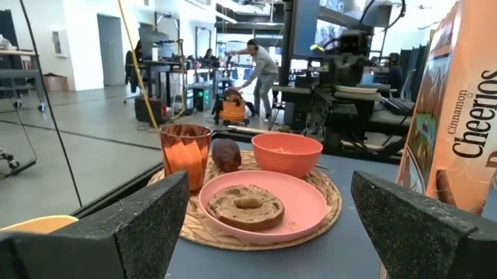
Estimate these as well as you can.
gap between jaw tips and the plate at (303, 200)?
Options: 21 centimetres | 34 centimetres | 12 centimetres
34 centimetres
